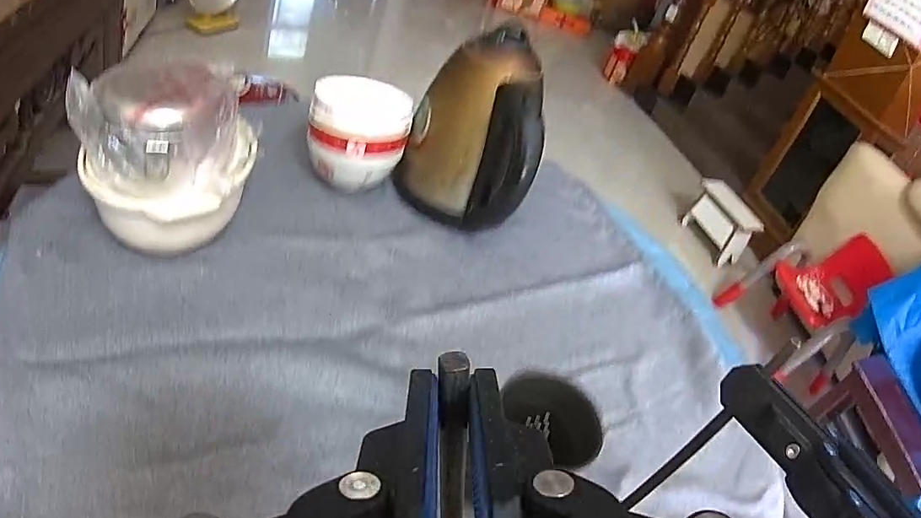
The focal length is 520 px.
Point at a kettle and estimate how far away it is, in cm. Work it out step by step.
Location: (466, 169)
Opposite edges: (446, 224), (517, 25)
Apparent size = √((517 - 446)² + (224 - 25)²) = 211 px
Real size ≈ 24.1 cm
Distance = focal length · real size / apparent size = 520 · 24.1 / 211 = 59.4 cm
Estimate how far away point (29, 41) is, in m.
0.415
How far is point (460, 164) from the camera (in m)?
0.565
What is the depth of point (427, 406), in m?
0.103
